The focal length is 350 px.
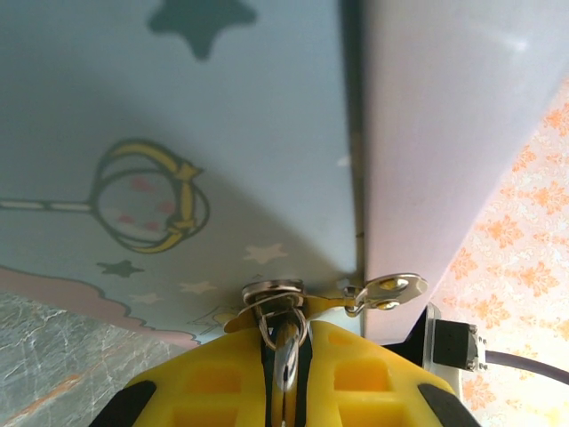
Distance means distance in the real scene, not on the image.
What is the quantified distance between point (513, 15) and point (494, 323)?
695mm

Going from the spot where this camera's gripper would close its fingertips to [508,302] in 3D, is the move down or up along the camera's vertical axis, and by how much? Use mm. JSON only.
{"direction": "down", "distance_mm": 117}

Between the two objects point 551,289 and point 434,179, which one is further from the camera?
point 551,289

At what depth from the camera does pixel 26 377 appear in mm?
120

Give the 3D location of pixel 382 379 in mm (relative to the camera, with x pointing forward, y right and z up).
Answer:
(68, 20, -32)

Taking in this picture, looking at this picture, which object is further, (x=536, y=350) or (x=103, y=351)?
(x=536, y=350)

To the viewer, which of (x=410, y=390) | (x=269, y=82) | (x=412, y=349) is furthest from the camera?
(x=412, y=349)

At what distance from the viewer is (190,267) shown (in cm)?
7.1

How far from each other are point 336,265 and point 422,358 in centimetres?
13.8

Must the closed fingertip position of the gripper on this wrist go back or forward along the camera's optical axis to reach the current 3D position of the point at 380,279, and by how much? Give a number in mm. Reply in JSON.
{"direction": "back", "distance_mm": 18}

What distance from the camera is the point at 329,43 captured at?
37 millimetres

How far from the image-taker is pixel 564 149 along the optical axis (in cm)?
60.3

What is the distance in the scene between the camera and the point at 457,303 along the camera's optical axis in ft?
2.056

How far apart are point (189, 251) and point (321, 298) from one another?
33 millimetres

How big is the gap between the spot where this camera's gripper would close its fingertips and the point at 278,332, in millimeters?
24

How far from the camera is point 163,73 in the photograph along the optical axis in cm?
3.8

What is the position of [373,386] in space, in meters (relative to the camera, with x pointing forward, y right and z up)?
(0.070, 0.019, -0.034)

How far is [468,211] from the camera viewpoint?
0.198ft

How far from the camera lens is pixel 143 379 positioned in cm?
6.4

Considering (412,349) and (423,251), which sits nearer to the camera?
(423,251)

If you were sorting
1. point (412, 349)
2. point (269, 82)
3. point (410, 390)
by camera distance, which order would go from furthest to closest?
point (412, 349) → point (410, 390) → point (269, 82)

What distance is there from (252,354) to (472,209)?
0.051 meters

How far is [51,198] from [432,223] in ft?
0.207

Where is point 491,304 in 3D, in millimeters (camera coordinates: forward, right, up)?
(606, 369, -158)

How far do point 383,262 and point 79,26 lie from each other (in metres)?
0.062

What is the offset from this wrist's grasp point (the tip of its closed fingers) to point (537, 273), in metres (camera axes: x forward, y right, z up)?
(0.497, 0.438, -0.066)

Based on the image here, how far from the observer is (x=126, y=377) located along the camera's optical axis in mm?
169
